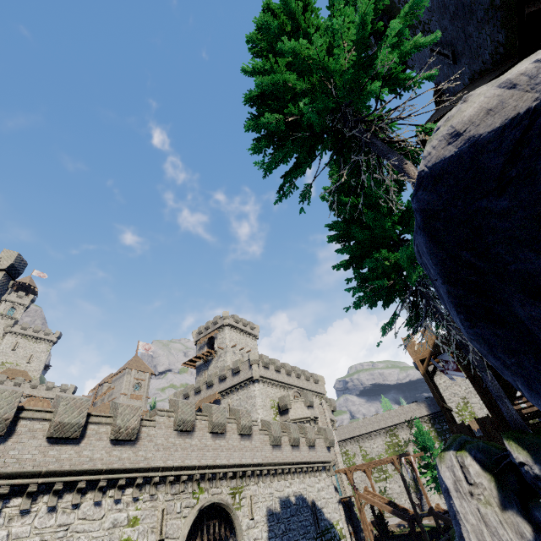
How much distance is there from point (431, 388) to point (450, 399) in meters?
34.4

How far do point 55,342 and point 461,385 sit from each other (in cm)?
9646

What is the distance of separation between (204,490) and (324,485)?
50.9 feet

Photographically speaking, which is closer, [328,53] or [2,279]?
[328,53]

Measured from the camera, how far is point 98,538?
1291 cm

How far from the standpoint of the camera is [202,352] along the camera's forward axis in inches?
2167

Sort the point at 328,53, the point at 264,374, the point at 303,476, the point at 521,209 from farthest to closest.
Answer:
the point at 264,374
the point at 303,476
the point at 328,53
the point at 521,209

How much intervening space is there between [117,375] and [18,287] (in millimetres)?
47241

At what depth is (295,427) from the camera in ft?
89.0

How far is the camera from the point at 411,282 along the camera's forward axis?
7.89 meters

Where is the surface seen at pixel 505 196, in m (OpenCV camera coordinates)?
(2.00, -0.63, 2.31)

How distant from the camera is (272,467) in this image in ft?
75.4

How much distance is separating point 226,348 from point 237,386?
1446 cm

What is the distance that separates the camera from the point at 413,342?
87.9 feet

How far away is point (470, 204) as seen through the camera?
2.62 meters

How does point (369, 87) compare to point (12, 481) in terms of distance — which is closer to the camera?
point (369, 87)

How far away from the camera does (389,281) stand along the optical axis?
9.91m

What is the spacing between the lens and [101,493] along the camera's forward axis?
13.8 m

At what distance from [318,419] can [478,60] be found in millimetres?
41845

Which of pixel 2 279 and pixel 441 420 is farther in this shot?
pixel 441 420

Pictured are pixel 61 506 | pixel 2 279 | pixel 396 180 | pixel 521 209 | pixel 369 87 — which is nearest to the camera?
pixel 521 209

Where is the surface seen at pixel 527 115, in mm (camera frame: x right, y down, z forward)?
(1999, -1208, 2107)

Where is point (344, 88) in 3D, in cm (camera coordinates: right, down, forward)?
(159, -392, 582)
